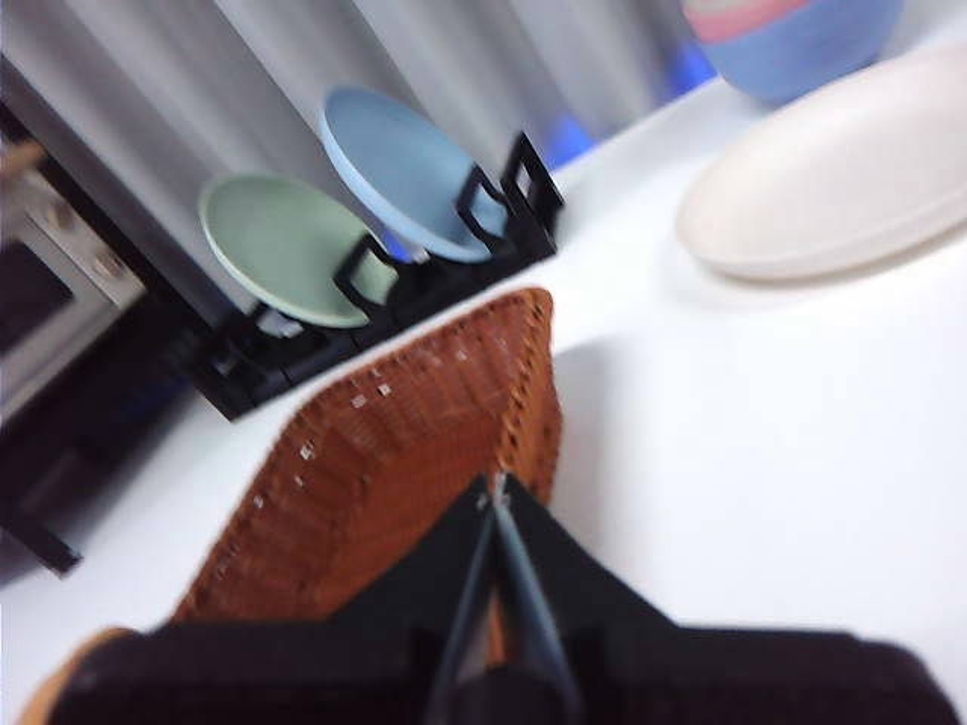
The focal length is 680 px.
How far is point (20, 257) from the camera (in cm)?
79.2
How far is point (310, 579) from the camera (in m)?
0.378
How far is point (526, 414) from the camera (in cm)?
30.4
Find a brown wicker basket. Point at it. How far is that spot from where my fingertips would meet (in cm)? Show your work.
Where the fingertips would meet: at (500, 524), depth ≈ 12.3 cm
Brown wicker basket: at (378, 453), depth ≈ 44.9 cm
Forward = object depth - fingertip depth = 44.9 - 12.3 = 32.6 cm
Right of the fingertips ≈ -7.8 cm
Down from the fingertips ≈ 3.2 cm
Straight-line distance = √(forward² + right² + down²) = √(32.6² + (-7.8)² + 3.2²) = 33.7 cm
